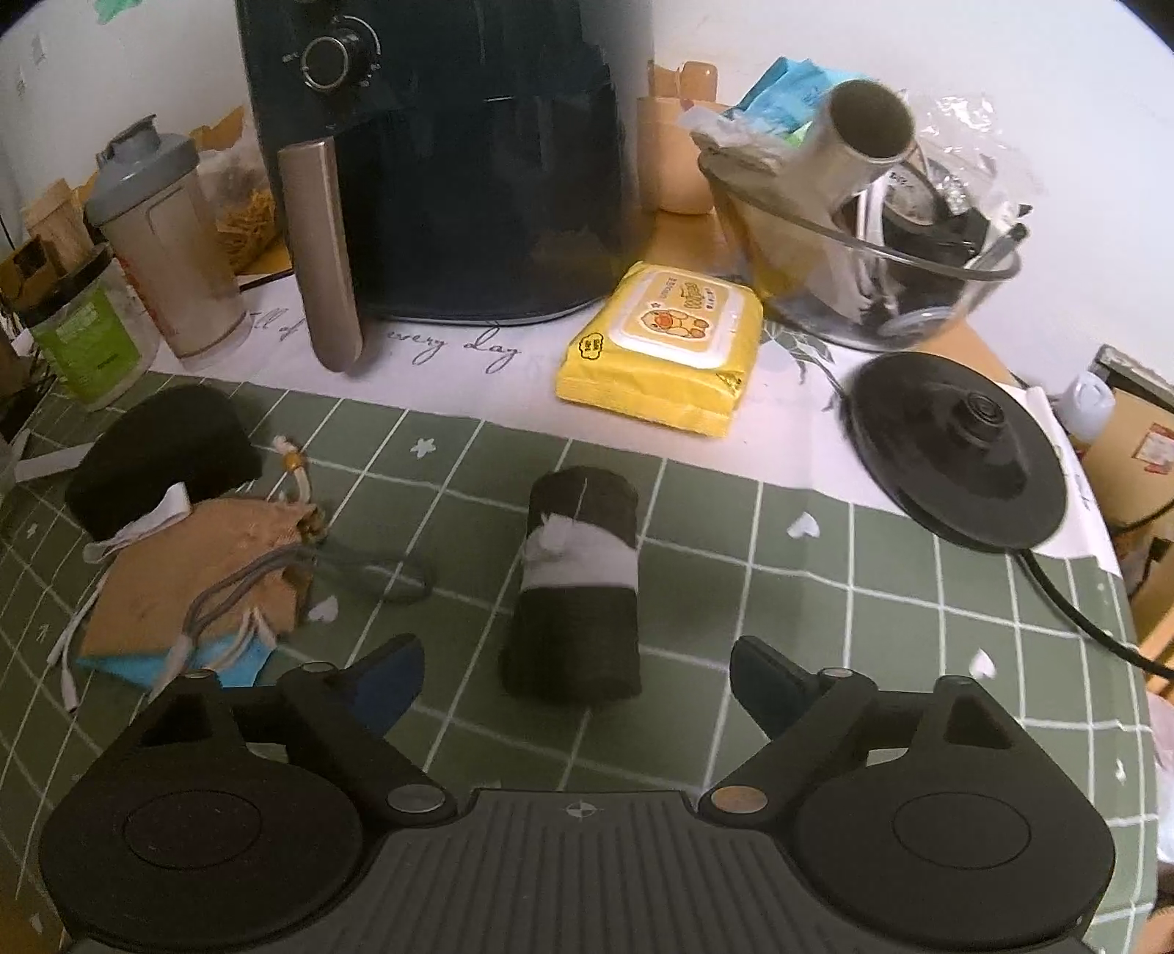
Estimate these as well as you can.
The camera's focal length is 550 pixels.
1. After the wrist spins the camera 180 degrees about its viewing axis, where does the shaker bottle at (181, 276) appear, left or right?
Right.
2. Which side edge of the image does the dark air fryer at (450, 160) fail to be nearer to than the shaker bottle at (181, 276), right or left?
Left.
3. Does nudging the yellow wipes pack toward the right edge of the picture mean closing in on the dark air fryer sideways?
No.
